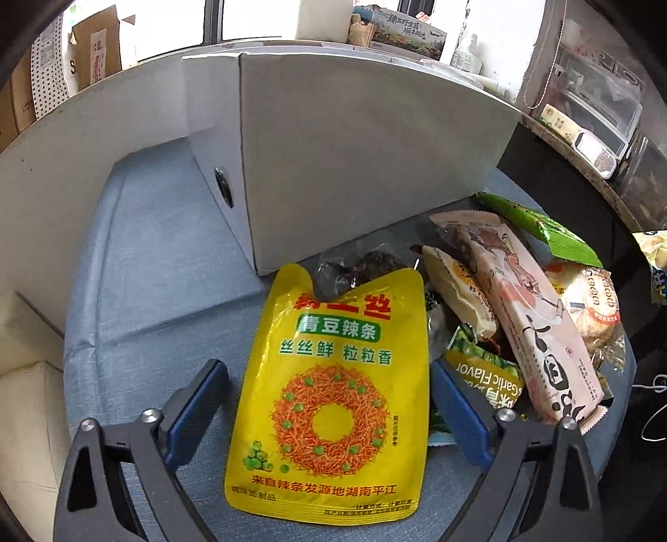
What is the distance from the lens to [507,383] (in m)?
0.094

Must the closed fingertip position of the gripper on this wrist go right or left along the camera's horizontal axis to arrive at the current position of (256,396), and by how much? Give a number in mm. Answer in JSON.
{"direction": "left", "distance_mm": 31}

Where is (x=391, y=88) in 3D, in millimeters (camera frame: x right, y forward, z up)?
(29, 90, 93)

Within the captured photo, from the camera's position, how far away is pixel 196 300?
5.32 inches

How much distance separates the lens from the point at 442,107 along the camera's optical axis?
0.114 meters

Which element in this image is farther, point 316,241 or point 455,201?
point 455,201

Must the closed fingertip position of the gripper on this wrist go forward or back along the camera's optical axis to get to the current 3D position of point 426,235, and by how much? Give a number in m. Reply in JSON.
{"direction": "forward", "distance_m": 0.061}

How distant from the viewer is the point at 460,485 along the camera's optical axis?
0.092 meters

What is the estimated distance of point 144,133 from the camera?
0.237 metres

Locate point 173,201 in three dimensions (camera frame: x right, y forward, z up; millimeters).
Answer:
(-136, 184, 76)

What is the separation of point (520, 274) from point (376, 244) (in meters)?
0.103

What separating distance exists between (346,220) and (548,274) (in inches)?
6.21

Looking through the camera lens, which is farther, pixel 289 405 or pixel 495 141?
pixel 495 141

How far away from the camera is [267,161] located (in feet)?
0.304

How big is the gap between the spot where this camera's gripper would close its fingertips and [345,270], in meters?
0.051

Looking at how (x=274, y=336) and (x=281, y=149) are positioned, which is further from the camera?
(x=274, y=336)

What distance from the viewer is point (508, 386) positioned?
9.3 cm

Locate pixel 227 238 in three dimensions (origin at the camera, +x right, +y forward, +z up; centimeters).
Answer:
(-7.0, 16.5, 3.5)

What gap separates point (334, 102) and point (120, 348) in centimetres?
16.8

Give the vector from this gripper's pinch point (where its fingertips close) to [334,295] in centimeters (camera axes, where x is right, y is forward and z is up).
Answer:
(0.4, 1.7, 3.1)

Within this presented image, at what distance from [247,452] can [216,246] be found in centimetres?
12.9

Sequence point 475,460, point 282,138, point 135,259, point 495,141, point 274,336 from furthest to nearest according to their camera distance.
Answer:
point 495,141, point 135,259, point 274,336, point 282,138, point 475,460

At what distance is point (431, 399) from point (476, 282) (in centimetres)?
7.3

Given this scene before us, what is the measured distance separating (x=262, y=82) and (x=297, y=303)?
94 mm

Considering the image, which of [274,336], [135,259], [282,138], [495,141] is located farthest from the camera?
[495,141]

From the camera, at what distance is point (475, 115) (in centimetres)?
13.4

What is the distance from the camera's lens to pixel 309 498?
0.081 m
